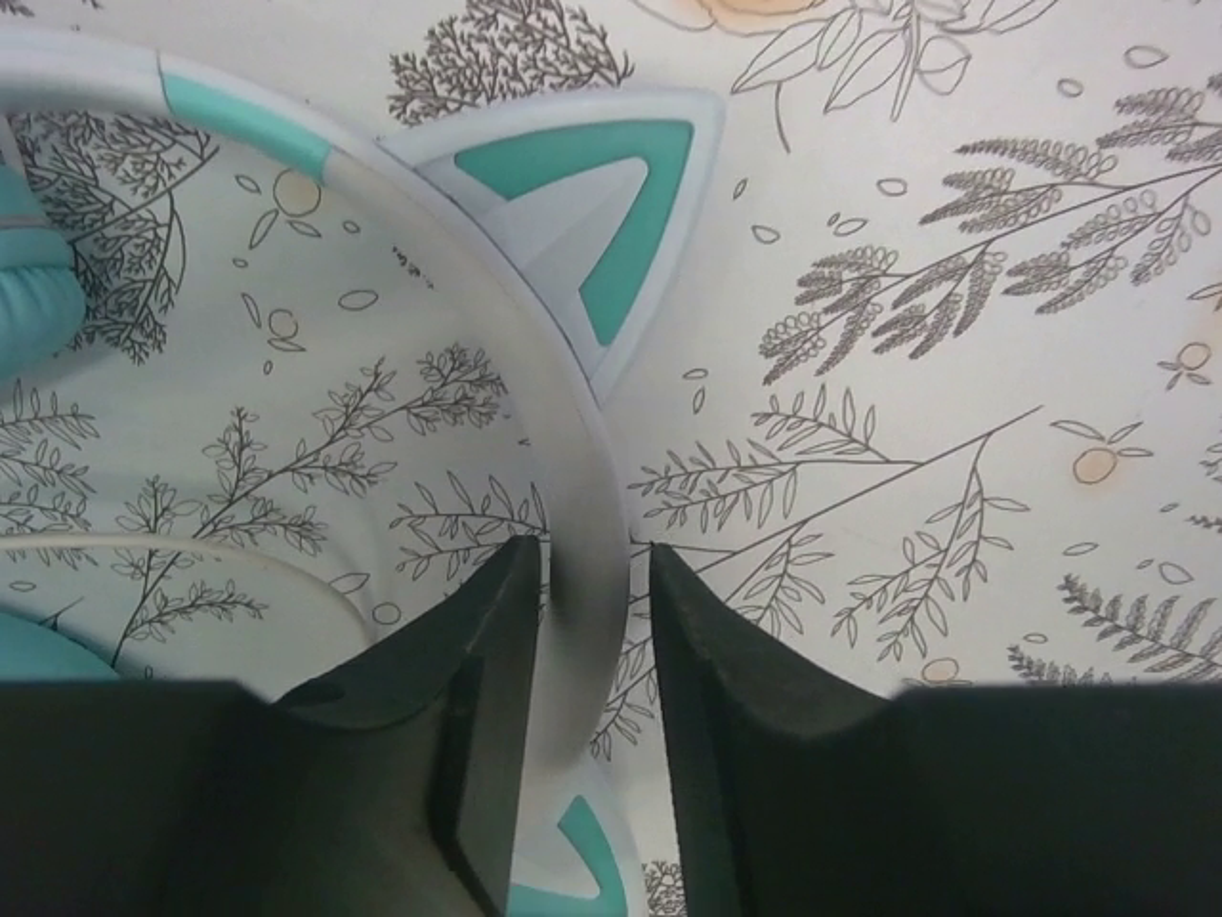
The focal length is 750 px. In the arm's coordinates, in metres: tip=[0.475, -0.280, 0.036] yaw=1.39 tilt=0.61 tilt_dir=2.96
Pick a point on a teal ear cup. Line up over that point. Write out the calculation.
Teal ear cup: at (33, 249)
Going straight down, the gripper lands at: (589, 552)
Offset right in the picture ≈ -0.101 m
Offset up in the picture ≈ 0.058 m
Picture right, in the arm's axes = (cos(yaw), sin(yaw)) = (cos(1.39), sin(1.39)) = (0.180, 0.984)
Picture up, in the arm's axes = (-sin(yaw), cos(yaw)) = (-0.984, 0.180)
Move = offset right × picture right + offset up × picture up = -0.101 × (0.180, 0.984) + 0.058 × (-0.984, 0.180) = (-0.075, -0.089) m
Target = tip + move = (0.475, -0.280) + (-0.075, -0.089) = (0.400, -0.369) m
Distance to move = √((-0.075)² + (-0.089)²) = 0.116 m
Lined up before the move (within 0.02 m)? 0.116 ≥ 0.02, so no
